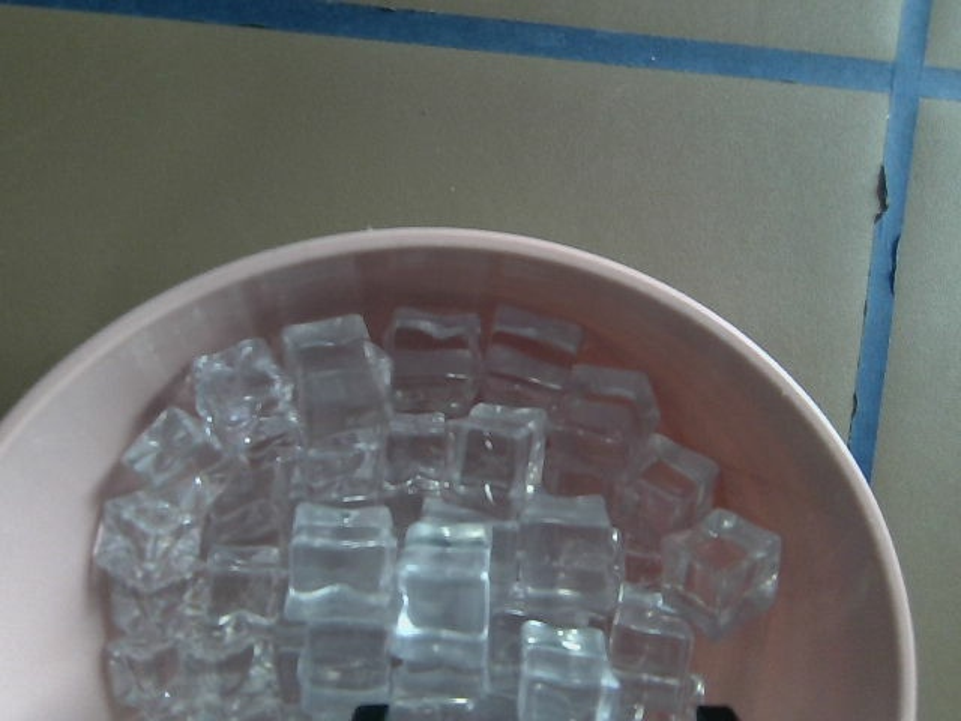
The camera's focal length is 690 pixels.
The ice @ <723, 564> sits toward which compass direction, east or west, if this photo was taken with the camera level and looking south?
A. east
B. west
B.
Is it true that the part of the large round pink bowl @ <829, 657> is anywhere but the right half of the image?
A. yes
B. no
B.
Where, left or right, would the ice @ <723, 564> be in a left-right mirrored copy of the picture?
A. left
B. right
A.
